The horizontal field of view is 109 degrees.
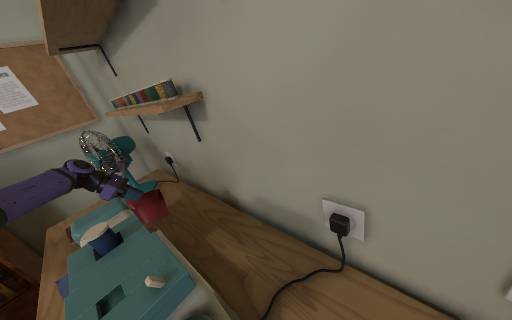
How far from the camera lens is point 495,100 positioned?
0.184 meters

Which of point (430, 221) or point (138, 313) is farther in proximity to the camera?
point (430, 221)

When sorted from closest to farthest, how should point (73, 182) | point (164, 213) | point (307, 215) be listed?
point (307, 215), point (73, 182), point (164, 213)

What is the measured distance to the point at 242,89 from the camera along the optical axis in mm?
402

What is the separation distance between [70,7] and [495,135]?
893 mm

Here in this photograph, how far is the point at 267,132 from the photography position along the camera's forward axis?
41.8 cm

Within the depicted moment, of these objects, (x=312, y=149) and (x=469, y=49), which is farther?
(x=312, y=149)

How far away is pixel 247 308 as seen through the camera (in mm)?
420

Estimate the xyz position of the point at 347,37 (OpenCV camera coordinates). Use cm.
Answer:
(11.6, -15.5, 23.6)

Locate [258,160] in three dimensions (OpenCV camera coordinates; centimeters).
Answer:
(0.7, 0.1, 49.5)

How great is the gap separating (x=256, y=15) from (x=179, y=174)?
0.939 metres

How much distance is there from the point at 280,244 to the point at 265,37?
506 millimetres

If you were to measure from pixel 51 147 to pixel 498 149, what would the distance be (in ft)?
6.015

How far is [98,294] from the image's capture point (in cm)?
21.2

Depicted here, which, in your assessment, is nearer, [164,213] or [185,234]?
[185,234]

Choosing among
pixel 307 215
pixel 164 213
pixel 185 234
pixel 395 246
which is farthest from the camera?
pixel 164 213

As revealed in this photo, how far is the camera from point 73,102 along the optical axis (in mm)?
1206

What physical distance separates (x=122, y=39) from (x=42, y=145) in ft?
3.359

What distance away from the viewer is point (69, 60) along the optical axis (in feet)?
3.856

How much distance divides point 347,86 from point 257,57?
0.550ft

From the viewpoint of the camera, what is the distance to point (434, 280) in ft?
1.080

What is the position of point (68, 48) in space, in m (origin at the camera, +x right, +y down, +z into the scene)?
(-0.778, -0.463, 0.773)

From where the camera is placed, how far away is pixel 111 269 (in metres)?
0.239
